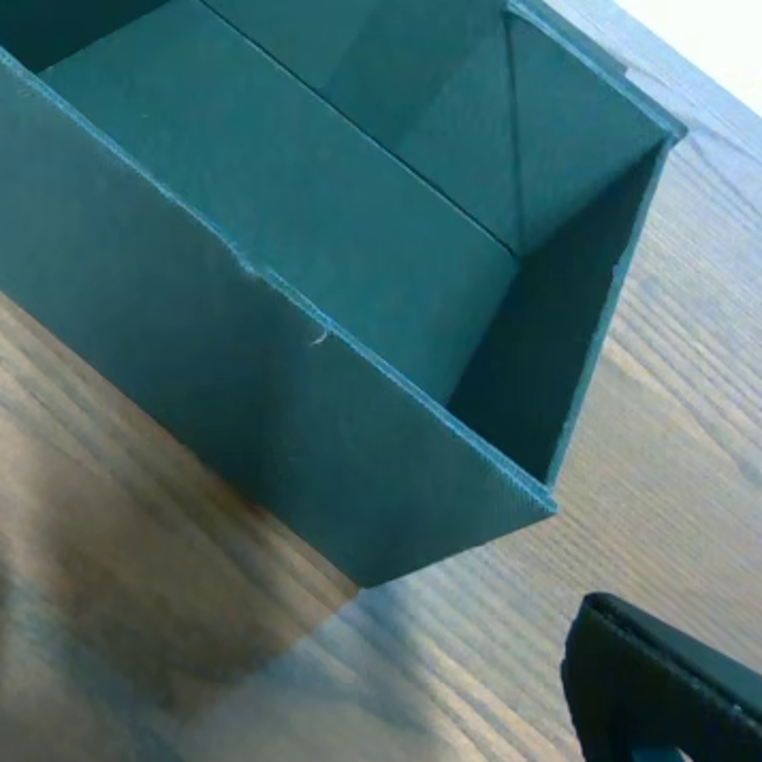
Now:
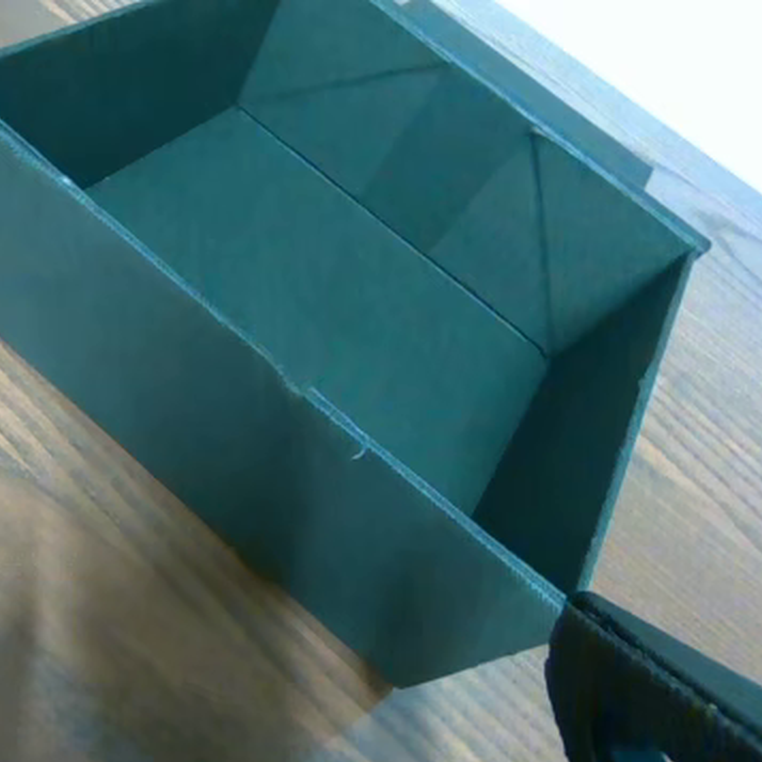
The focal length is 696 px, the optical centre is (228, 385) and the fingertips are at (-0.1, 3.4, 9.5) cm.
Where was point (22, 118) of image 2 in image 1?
out of view
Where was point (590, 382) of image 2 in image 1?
[560, 278]
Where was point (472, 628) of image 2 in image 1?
[440, 521]
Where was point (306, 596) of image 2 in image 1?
[269, 497]
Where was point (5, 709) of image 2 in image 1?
out of view
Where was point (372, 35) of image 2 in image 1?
out of view
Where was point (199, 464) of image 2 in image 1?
[153, 361]
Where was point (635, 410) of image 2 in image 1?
[607, 299]
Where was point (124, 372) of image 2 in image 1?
[69, 262]
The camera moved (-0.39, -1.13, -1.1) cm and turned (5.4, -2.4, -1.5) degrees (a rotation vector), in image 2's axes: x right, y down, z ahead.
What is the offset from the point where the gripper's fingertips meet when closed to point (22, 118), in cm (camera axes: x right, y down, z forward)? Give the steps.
Same point in image 1: out of view, so can't triangulate
Depth ~ 20.7 cm
Right of the camera = (x - centre x) * depth / focal length = (22 - 228) * 20.7 / 696 = -6.1 cm
Down from the camera = (y - centre y) * depth / focal length = (118 - 385) * 20.7 / 696 = -7.9 cm
Offset = (right, down, depth) - fingertips = (-6.1, -7.9, 20.7) - (-0.1, 3.4, 9.5) = (-6.0, -11.3, 11.2) cm
Between the fingers? no
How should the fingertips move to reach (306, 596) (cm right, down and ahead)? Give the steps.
Same point in image 1: (269, 497)
Lens distortion: small
Corrected for the turn = (269, 497) rotated by (-5.4, 2.4, 1.5) degrees = (296, 567)
Disparity in y = 567 - 596 = -29 px
Pixels from centre = 567 - 385 = 182 px
Depth = (focal length * move down - pixels from centre * move ahead) / disparity = (696 * (-1.13) - 182 * (-1.1)) / (-29) = (-786.48 - (-200.2)) / (-29) = -586.28 / (-29) = 20.2 cm
Right of the camera = (x - centre x) * depth / focal length = (306 - 228) * 20.2 / 696 = 2.3 cm
Down from the camera = (y - centre y) * depth / focal length = (596 - 385) * 20.2 / 696 = 6.1 cm
Offset = (right, down, depth) - fingertips = (2.3, 6.1, 20.2) - (-0.1, 3.4, 9.5) = (2.4, 2.7, 10.7) cm
Between the fingers? no
